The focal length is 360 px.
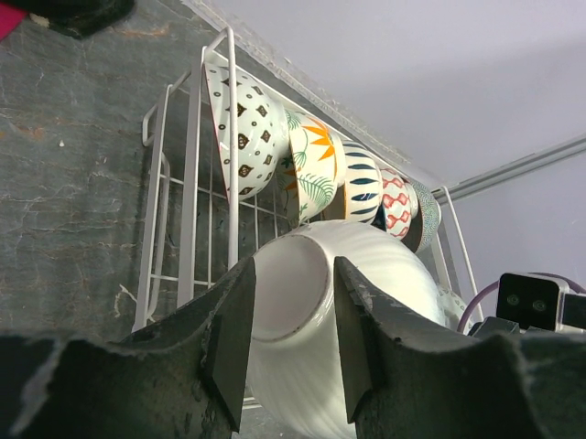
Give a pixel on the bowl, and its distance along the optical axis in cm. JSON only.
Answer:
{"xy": [302, 302], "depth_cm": 15.2}

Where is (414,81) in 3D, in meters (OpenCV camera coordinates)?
(0.193, -0.229, 0.593)

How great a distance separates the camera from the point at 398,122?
27.01 inches

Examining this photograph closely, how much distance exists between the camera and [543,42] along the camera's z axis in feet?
1.76

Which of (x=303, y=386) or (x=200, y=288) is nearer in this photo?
(x=303, y=386)

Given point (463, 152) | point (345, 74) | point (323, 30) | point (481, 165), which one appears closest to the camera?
point (323, 30)

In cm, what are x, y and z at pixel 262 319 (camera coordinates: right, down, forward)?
(-1.6, 4.5, 16.0)

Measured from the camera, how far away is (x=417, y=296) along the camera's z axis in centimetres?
16.5

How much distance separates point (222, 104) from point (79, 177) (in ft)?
0.45

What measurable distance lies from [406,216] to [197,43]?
1.093 feet

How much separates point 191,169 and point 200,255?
0.420 ft

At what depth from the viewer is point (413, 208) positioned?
1.433ft

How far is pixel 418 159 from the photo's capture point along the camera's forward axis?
0.81 meters

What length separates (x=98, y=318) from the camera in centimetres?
25.9

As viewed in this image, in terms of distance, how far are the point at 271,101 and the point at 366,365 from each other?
0.782 ft

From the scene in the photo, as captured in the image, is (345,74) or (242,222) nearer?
(242,222)

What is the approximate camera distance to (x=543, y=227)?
0.78 meters

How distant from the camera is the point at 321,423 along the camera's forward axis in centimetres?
15.3
